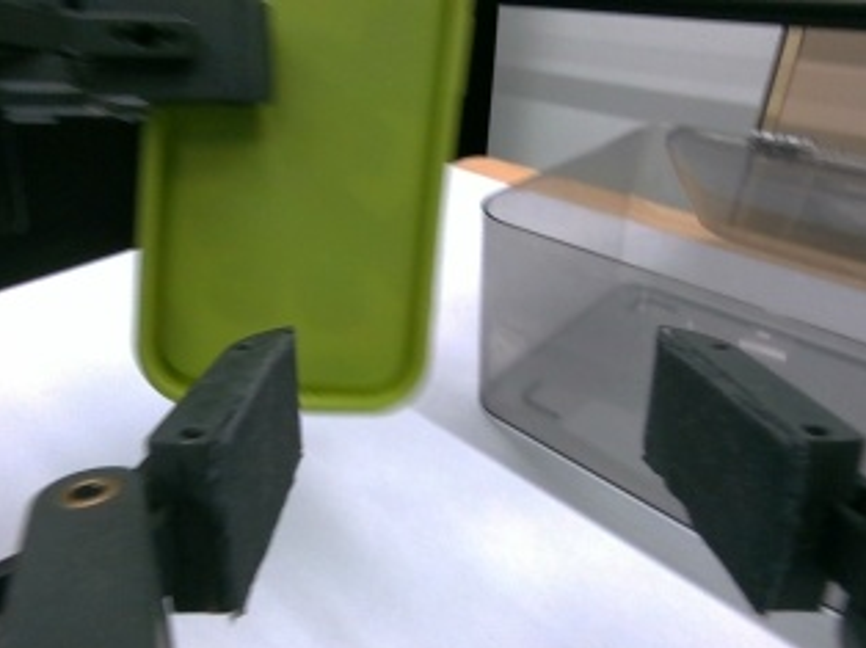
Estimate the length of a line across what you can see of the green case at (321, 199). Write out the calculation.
True size ≈ 7.5 cm
Opposite edges: (142, 188), (437, 207)
Size in pixels = √((437 − 142)² + (207 − 188)²) = 296 px
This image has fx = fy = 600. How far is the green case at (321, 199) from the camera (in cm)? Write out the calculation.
Distance from the camera = focal length × true size / size in pixels = 600 × 7.5 / 296 = 15.2 cm
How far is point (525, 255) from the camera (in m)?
0.225
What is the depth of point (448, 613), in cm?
20.0
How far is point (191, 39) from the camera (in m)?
0.132
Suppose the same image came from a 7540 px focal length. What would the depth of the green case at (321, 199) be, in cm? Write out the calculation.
Distance from the camera = focal length × true size / size in pixels = 7540 × 7.5 / 296 = 191.0 cm
